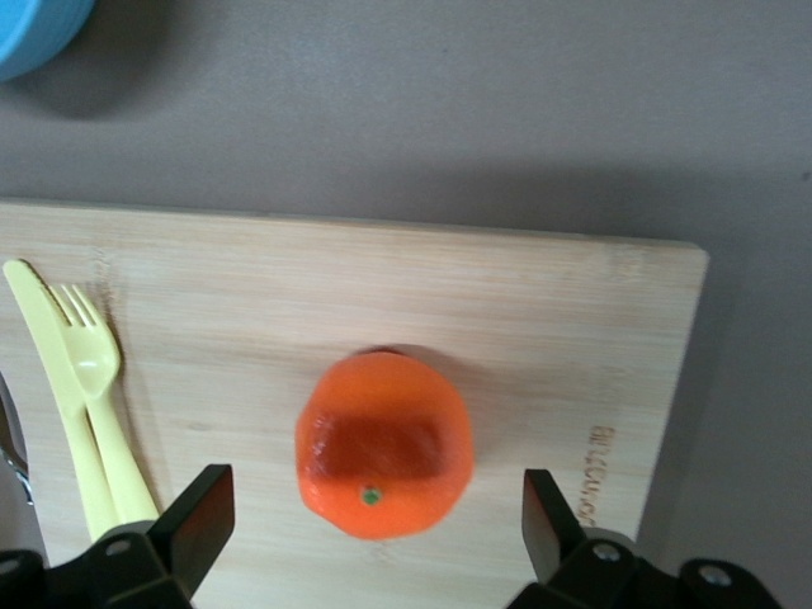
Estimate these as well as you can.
Q: narrower than 5 cm, the orange at pixel 385,449?
A: no
